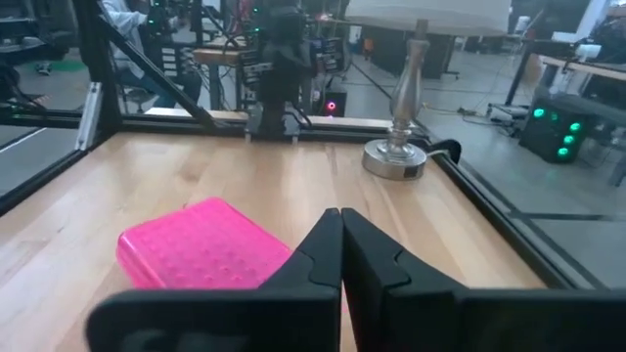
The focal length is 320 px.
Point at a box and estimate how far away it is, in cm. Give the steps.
Location: (201, 243)
Endpoints: (116, 243), (283, 243)
Size in pixels = 283 - 116 = 167 px
Physical size ~ 16.8 cm
Distance from the camera = focal length * physical size / size in pixels = 320 * 16.8 / 167 = 32.2 cm
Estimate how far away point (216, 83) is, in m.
1.988
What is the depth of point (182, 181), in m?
0.549
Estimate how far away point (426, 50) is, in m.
0.557
